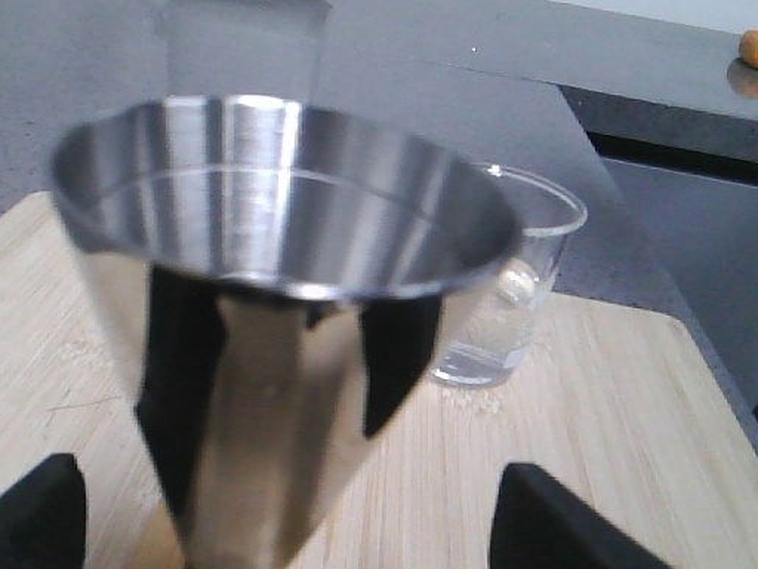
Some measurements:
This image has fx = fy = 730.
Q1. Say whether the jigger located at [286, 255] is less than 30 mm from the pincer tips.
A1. No

